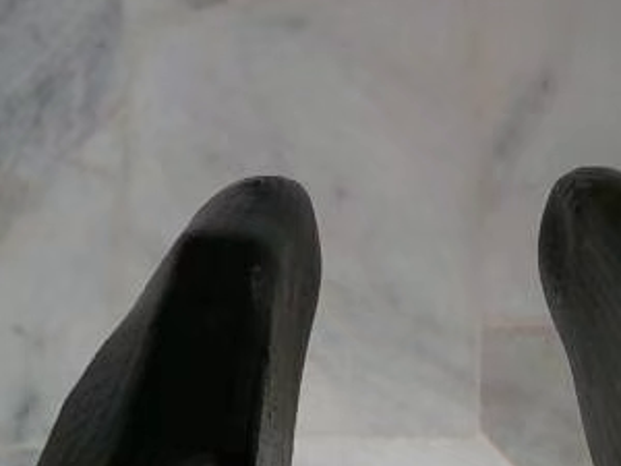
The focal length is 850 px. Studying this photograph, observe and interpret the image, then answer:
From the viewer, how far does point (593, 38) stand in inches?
26.38

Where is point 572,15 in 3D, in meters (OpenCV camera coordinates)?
(0.220, -0.181, 0.675)

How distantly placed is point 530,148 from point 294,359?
0.63m

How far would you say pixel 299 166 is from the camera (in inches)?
29.23

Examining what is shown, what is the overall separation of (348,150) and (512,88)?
15.0cm

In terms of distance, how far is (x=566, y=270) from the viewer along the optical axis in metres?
0.09

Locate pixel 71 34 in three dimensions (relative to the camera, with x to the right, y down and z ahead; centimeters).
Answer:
(-23.4, -19.6, 82.4)

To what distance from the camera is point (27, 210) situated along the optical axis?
0.83 metres

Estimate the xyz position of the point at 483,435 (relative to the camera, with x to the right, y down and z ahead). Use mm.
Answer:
(141, 164, 692)

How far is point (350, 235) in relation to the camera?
28.61 inches

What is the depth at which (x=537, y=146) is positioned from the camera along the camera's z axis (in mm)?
681

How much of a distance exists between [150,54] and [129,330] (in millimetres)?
760

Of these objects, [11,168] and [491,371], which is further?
[11,168]

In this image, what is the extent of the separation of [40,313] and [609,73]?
566mm

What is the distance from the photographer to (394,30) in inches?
28.39

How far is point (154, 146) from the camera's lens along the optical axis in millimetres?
789

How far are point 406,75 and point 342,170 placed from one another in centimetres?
10.0

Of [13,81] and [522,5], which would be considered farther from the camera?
[13,81]

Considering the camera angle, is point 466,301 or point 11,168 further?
point 11,168

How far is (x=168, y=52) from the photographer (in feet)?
2.59

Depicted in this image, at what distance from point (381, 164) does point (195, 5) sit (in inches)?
9.46
